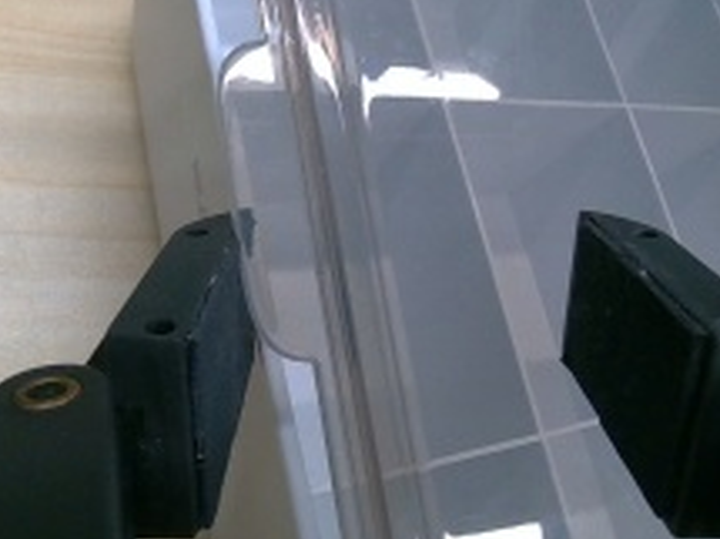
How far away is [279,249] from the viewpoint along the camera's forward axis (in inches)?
3.81

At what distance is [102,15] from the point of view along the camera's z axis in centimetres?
20.8

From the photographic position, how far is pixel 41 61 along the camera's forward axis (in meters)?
0.195

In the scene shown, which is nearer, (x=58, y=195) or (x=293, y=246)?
(x=293, y=246)

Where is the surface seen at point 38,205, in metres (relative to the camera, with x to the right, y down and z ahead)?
(-0.080, -0.016, 0.181)

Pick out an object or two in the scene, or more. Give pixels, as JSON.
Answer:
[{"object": "lid", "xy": [664, 88]}]

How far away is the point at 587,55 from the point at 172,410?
0.175 m

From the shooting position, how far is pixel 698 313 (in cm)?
7.6

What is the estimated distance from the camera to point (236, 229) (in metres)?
0.096

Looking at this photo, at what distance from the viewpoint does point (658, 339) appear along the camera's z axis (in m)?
0.080

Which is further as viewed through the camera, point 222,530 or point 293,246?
point 222,530

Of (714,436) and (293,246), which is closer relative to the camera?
(714,436)

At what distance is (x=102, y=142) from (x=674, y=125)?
167 mm

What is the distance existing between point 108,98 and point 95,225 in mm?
39

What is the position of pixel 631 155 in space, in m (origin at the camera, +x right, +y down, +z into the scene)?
(0.080, -0.034, 0.214)

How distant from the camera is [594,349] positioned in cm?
9.5

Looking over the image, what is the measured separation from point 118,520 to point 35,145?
0.155 metres

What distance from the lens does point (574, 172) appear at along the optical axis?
0.699 ft
